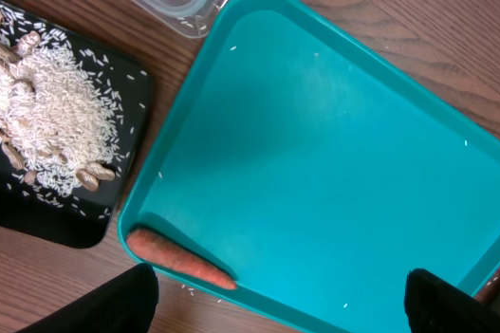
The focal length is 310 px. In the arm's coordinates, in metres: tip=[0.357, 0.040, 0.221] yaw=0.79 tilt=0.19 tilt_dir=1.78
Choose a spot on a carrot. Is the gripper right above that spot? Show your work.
Carrot: at (150, 245)
Going straight down, the gripper lands at: (257, 140)
Offset right in the image ≈ -0.109 m
Offset up in the image ≈ -0.100 m
Image right, in the arm's axes = (cos(yaw), sin(yaw)) = (cos(0.79), sin(0.79)) = (0.704, 0.710)
Image up, in the arm's axes = (-sin(yaw), cos(yaw)) = (-0.710, 0.704)
Move = offset right × image right + offset up × image up = -0.109 × (0.704, 0.710) + (-0.100) × (-0.710, 0.704) = (-0.006, -0.148) m
Target = tip + move = (0.357, 0.040) + (-0.006, -0.148) = (0.351, -0.108) m
Distance to move = √((-0.006)² + (-0.148)²) = 0.148 m
Lined up (within 0.02 m)? 0.148 ≥ 0.02, so no
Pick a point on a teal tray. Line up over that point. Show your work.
Teal tray: at (335, 185)
Going straight down, the gripper lands at: (257, 140)
Offset right in the image ≈ 0.081 m
Offset up in the image ≈ -0.049 m
Image right, in the arm's axes = (cos(yaw), sin(yaw)) = (cos(0.79), sin(0.79)) = (0.704, 0.710)
Image up, in the arm's axes = (-sin(yaw), cos(yaw)) = (-0.710, 0.704)
Move = offset right × image right + offset up × image up = 0.081 × (0.704, 0.710) + (-0.049) × (-0.710, 0.704) = (0.092, 0.023) m
Target = tip + move = (0.357, 0.040) + (0.092, 0.023) = (0.449, 0.063) m
Distance to move = √(0.092² + 0.023²) = 0.095 m
Lined up before the move (within 0.02 m)? 0.095 ≥ 0.02, so no
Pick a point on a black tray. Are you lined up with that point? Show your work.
Black tray: at (10, 210)
Going straight down, the gripper lands at: (257, 140)
Offset right in the image ≈ -0.244 m
Offset up in the image ≈ -0.065 m
Image right, in the arm's axes = (cos(yaw), sin(yaw)) = (cos(0.79), sin(0.79)) = (0.704, 0.710)
Image up, in the arm's axes = (-sin(yaw), cos(yaw)) = (-0.710, 0.704)
Move = offset right × image right + offset up × image up = -0.244 × (0.704, 0.710) + (-0.065) × (-0.710, 0.704) = (-0.126, -0.219) m
Target = tip + move = (0.357, 0.040) + (-0.126, -0.219) = (0.231, -0.179) m
Distance to move = √((-0.126)² + (-0.219)²) = 0.253 m
Lined up (within 0.02 m)? 0.253 ≥ 0.02, so no
